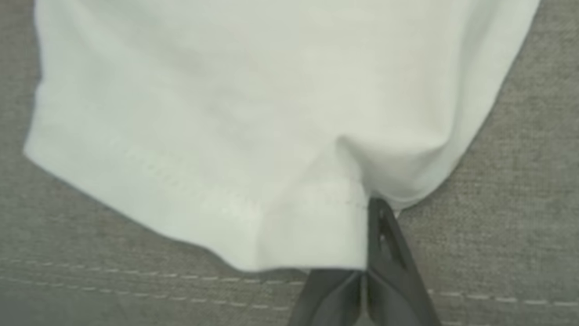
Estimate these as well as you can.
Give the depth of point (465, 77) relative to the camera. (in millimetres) Close to 78 millimeters.
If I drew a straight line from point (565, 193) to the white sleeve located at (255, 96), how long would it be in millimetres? Around 72 millimeters, point to point.
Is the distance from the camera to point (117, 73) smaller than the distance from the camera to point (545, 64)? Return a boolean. False
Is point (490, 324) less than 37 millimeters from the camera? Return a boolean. False
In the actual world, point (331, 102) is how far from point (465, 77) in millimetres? Best guess: 29 millimeters.
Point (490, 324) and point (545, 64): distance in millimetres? It's about 59 millimeters.
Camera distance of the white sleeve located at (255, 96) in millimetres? I'd estimate 96 millimeters.
